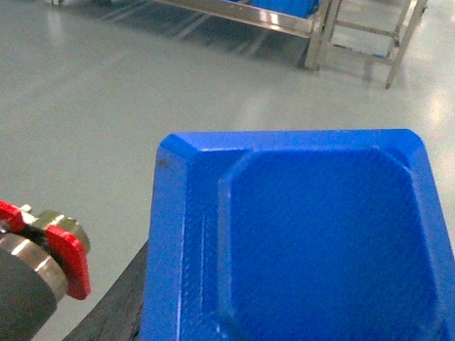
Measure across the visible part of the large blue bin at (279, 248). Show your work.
Physical size: about 4.8 cm
Edge pixels: (149, 248), (450, 248)
Size in the image = 450 - 149 = 301 px
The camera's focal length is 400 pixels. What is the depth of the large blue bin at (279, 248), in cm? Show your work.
Depth = focal length * physical size / size in the image = 400 * 4.8 / 301 = 6.4 cm
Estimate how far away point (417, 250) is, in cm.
6.3
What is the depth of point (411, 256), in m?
0.063
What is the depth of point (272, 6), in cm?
236.8
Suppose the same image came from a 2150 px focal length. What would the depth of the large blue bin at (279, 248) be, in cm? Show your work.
Depth = focal length * physical size / size in the image = 2150 * 4.8 / 301 = 34.3 cm
